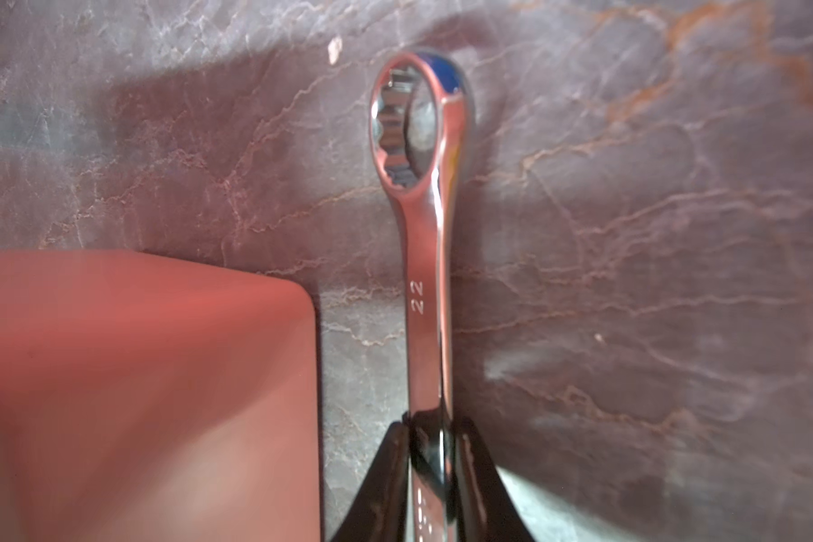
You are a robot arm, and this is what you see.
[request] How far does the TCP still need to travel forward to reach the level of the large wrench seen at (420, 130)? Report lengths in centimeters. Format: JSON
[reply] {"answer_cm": 3.4}
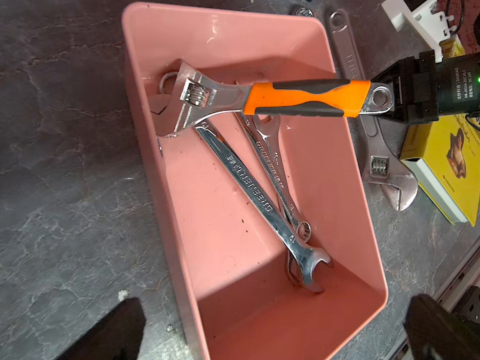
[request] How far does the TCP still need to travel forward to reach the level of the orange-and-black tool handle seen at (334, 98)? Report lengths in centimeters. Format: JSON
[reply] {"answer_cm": 15.1}
